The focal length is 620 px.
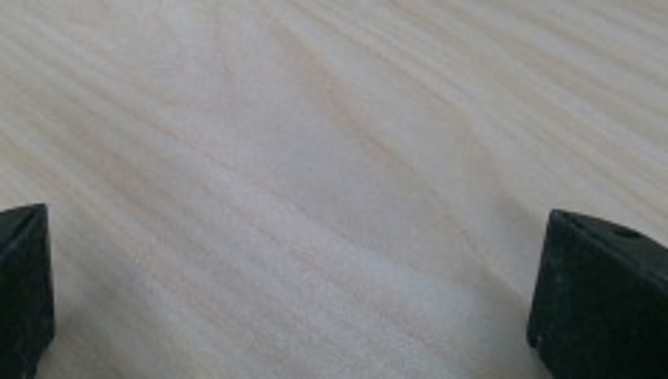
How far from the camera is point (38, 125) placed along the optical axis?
0.378 feet

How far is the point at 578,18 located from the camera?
0.149m

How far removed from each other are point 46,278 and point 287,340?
4.1 cm

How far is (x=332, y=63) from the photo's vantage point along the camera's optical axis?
0.436ft

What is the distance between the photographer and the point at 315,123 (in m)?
0.125

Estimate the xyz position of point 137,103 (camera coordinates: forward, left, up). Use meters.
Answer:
(0.121, 0.040, 0.018)

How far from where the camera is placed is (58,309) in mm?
100

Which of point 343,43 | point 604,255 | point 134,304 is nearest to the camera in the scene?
point 604,255

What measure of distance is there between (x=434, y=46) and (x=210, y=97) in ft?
0.165

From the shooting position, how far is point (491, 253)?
0.116 m

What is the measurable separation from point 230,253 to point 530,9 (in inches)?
3.55

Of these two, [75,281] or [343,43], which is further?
[343,43]

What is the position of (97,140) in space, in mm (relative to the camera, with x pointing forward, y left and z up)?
(116, 47, 10)

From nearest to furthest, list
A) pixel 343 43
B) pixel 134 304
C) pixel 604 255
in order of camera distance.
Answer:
pixel 604 255, pixel 134 304, pixel 343 43

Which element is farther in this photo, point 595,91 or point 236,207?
point 595,91

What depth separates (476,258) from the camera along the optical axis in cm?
11.5

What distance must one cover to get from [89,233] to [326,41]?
66 mm

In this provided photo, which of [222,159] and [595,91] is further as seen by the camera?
[595,91]

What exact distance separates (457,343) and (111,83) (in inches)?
3.27

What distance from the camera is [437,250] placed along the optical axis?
0.378 feet

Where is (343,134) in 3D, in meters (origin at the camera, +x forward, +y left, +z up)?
(0.124, -0.001, 0.011)

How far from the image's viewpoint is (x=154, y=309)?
0.102m
